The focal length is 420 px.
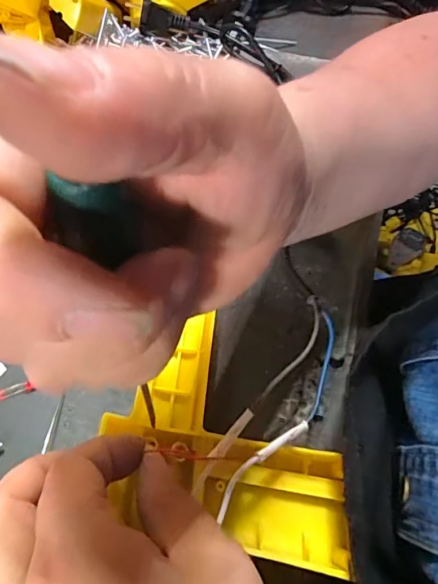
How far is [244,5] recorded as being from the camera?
374mm

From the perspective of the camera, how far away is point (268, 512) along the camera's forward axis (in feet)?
0.702

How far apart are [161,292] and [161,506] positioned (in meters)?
0.110

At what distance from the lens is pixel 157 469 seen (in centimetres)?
18.5

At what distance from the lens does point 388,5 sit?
1.402 ft

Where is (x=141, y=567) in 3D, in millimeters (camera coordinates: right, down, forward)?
(-24, 72, 127)

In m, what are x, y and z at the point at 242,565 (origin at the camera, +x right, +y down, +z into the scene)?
(0.004, 0.079, 0.145)

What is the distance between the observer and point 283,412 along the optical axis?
0.777ft

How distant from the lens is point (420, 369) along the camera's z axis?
0.730 feet

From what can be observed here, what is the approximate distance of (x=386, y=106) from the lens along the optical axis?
17.1cm

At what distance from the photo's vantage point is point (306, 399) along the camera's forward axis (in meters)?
0.238

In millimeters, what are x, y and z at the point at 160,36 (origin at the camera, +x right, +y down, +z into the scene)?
(-58, -243, 351)

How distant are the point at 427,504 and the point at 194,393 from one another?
10.1 centimetres

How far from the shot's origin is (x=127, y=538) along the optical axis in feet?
0.437
